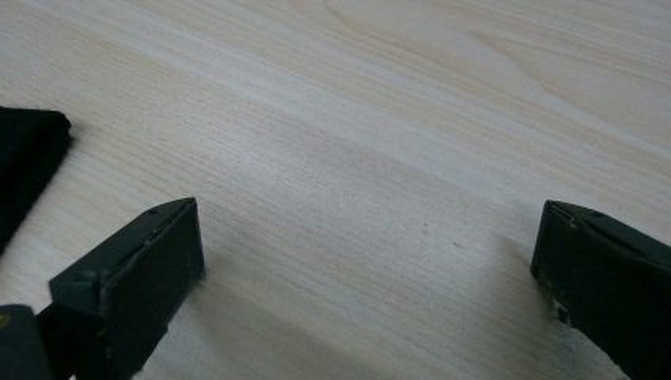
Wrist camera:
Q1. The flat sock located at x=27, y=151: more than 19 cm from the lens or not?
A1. nope

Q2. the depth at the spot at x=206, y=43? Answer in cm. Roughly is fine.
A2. Around 14 cm.

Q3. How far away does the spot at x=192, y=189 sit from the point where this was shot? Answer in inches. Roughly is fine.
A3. The camera is 4 in from the spot at x=192, y=189.

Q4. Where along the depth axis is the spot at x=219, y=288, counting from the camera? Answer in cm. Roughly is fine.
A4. About 10 cm.

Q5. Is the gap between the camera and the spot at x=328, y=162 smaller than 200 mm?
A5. yep

